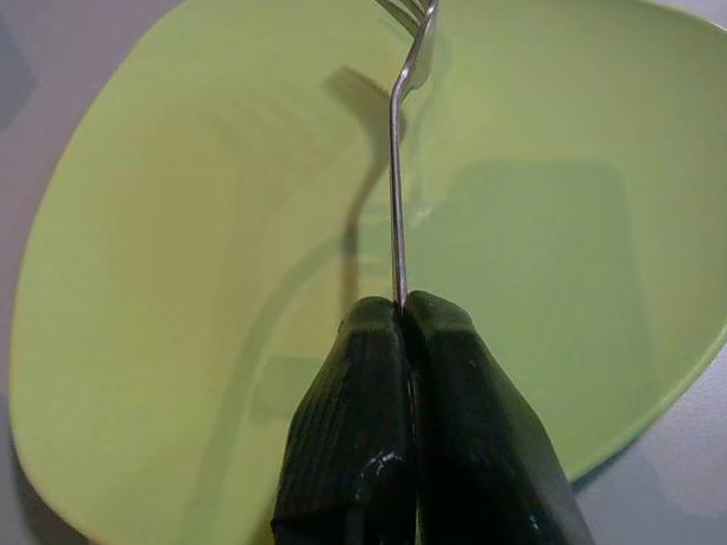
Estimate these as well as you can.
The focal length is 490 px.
the surface at (x=292, y=371) distance to camera:
131 mm
nearest to cam (the surface at (x=592, y=264)|the surface at (x=20, y=177)):
the surface at (x=592, y=264)
sensor-to-surface at (x=233, y=372) distance:
134 mm
